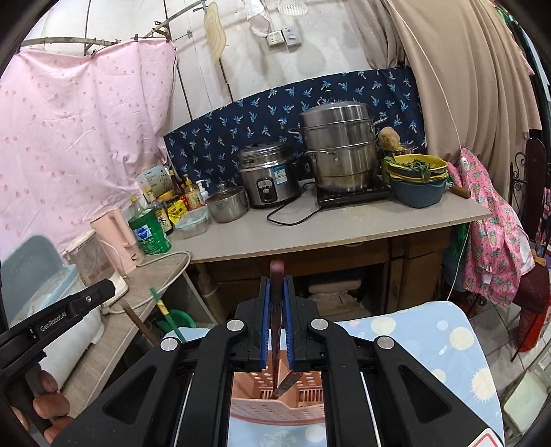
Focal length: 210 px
The camera sees pixel (321, 79) at a depth of 836 millimetres.
The distance from the camera to pixel (359, 69) is 860 millimetres.
Pixel (404, 168) has a depth from the camera of 565 millimetres.
The image puts pixel (284, 118) at a depth of 965 millimetres.
Between pixel (321, 79) and pixel (284, 118), the distance is 285 millimetres.
Between pixel (254, 117) and pixel (146, 314), the one more in the foreground is pixel (146, 314).
The image puts pixel (408, 134) at a depth of 801 millimetres.
